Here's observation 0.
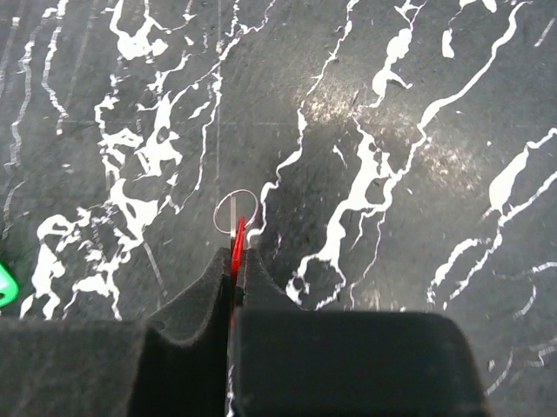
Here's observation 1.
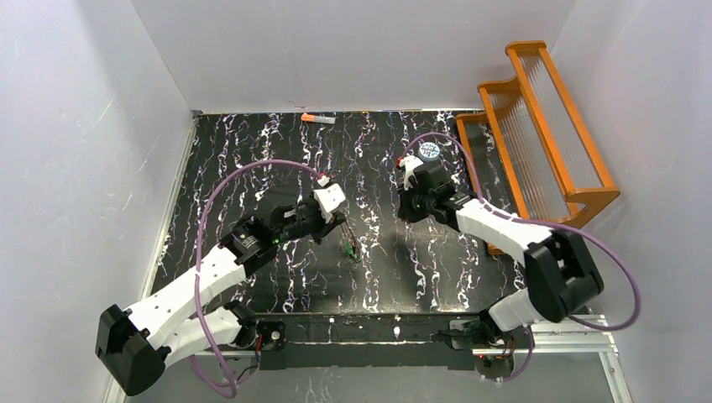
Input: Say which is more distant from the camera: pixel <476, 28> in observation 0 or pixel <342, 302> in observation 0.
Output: Pixel <342, 302> in observation 0.
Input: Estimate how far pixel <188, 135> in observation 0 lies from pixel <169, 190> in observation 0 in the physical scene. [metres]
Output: 0.029 m.
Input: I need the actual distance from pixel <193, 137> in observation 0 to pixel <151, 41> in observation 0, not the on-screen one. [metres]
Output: 0.050 m.
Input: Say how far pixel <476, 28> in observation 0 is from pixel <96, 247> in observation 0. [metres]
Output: 0.208 m.
